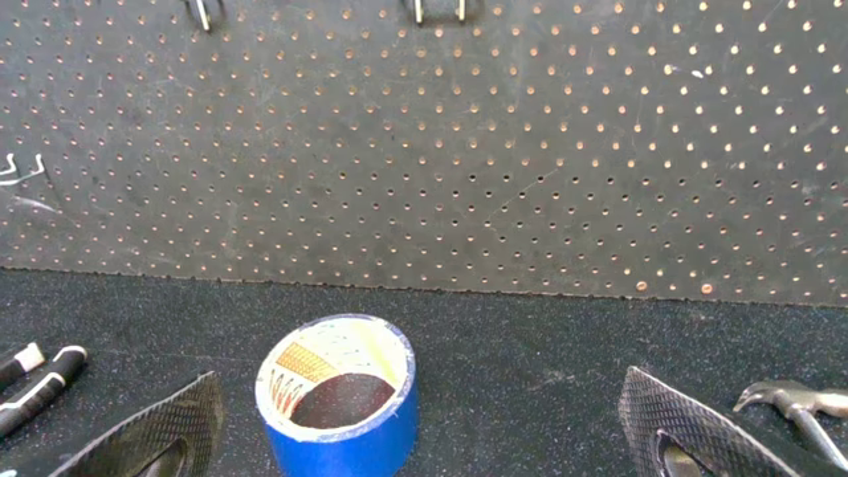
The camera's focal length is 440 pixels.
Query: From the wrist cam's point of view, where is the tape roll relative to the gripper's aim, horizontally and vertically? Measure in cm. Number only. Count right and up as positive.
Result: -5.8, -15.0
Query: how far forward must the claw go to be level with the hammer
Measure in cm. Number only.
Result: 11.2
Query: hmm, the hammer... left of my hand or right?
Result: right
Query: End effector frame, image vertical: up or down toward the hammer?
Result: down
Query: What forward advance puts the fingertips level with the tape roll? Measure in cm. Number only.
Result: 12.9
